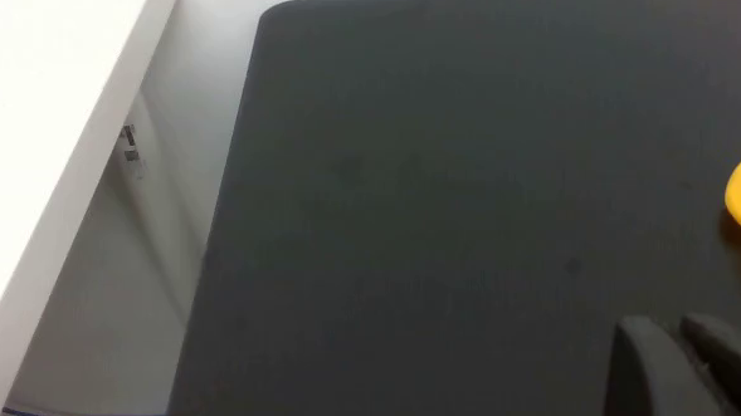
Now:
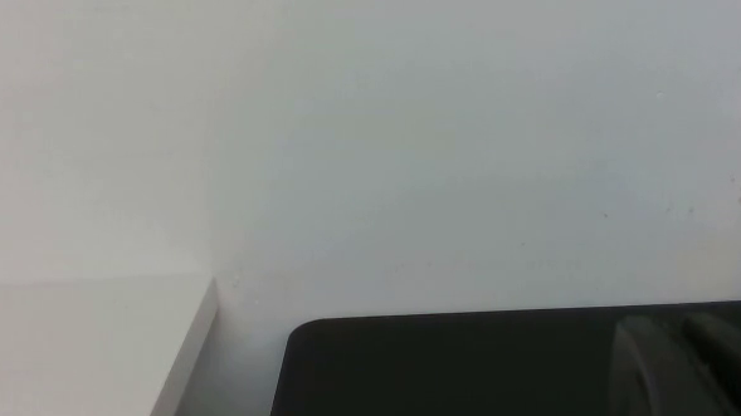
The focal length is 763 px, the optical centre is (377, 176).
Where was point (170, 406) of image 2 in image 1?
[135, 75]
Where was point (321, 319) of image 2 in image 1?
[293, 0]
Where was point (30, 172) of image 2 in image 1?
out of view
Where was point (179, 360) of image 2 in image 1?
[139, 31]
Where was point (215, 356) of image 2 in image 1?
[184, 44]
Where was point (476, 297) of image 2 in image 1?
out of view
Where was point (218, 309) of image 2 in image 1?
out of view
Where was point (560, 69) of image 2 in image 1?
out of view
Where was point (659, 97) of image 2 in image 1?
out of view
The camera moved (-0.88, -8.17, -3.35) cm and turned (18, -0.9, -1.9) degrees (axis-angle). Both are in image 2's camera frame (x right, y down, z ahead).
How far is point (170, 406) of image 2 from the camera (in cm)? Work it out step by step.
In image 1: (135, 75)
Lens distortion: small
Corrected for the turn = (135, 75) rotated by (-18, 0.9, 1.9) degrees = (146, 309)
Shift in y = 309 − 406 = -97 px
Pixels from centre = 309 − 176 = 133 px
Depth = (focal length × move down − pixels from centre × move ahead) ÷ shift = (763 × (-8.17) − 133 × (-3.35)) ÷ (-97) = (-6233.71 − (-445.55)) ÷ (-97) = -5788.16 ÷ (-97) = 59.7 cm
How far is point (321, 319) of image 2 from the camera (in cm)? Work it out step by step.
In image 1: (293, 0)
Lens distortion: small
Corrected for the turn = (293, 0) rotated by (-18, 0.9, 1.9) degrees = (309, 241)
Shift in y = 241 − 319 = -78 px
Pixels from centre = 241 − 176 = 65 px
Depth = (focal length × move down − pixels from centre × move ahead) ÷ shift = (763 × (-8.17) − 65 × (-3.35)) ÷ (-78) = (-6233.71 − (-217.75)) ÷ (-78) = -6015.96 ÷ (-78) = 77.1 cm
